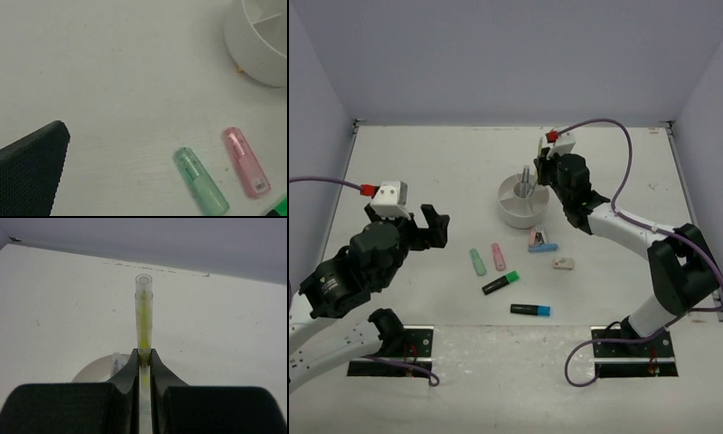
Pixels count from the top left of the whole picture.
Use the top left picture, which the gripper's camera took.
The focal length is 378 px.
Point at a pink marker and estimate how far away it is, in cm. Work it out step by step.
Location: (246, 161)
Edges: (227, 128), (261, 195)
Apparent size = sqrt((261 - 227)^2 + (195 - 128)^2) = 75 px
Real size ≈ 8.6 cm
Depth = focal length * real size / apparent size = 378 * 8.6 / 75 = 43.3 cm
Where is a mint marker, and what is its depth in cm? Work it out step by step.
Location: (202, 182)
Edges: (188, 189), (210, 176)
Apparent size = sqrt((210 - 188)^2 + (189 - 176)^2) = 26 px
Real size ≈ 2.8 cm
Depth = focal length * real size / apparent size = 378 * 2.8 / 26 = 40.7 cm
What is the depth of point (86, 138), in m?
0.415
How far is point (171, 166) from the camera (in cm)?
42.6
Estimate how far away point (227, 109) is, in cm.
46.9
